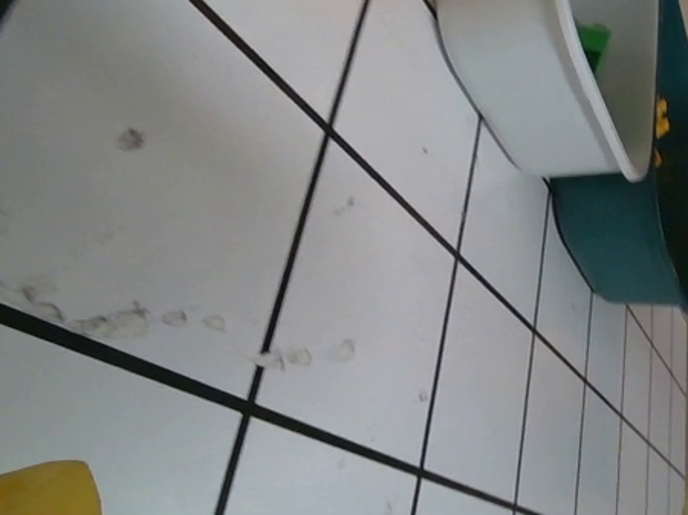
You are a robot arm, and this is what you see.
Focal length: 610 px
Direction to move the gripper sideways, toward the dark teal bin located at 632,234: right.
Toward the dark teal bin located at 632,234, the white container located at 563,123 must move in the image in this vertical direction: down.
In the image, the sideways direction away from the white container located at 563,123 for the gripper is left.
